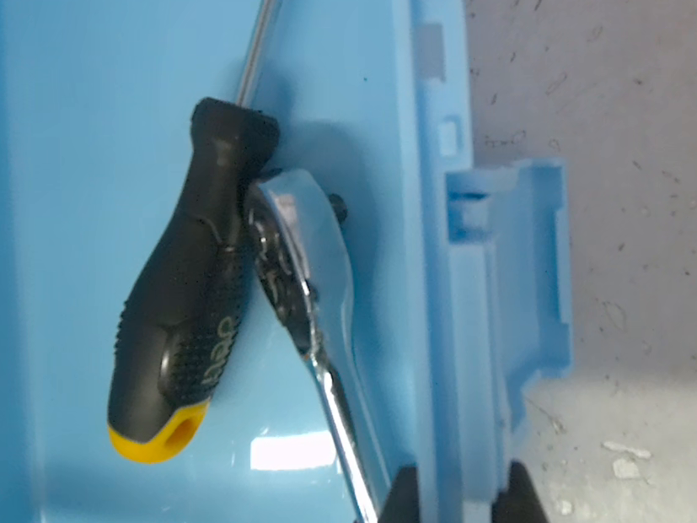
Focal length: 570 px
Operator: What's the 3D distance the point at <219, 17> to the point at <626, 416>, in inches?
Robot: 5.8
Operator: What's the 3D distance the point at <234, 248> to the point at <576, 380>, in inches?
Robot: 3.7
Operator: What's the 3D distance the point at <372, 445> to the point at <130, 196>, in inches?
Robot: 3.8
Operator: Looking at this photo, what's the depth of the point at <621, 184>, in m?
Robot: 0.132
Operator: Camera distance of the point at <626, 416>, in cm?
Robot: 14.0
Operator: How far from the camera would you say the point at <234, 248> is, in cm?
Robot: 15.3
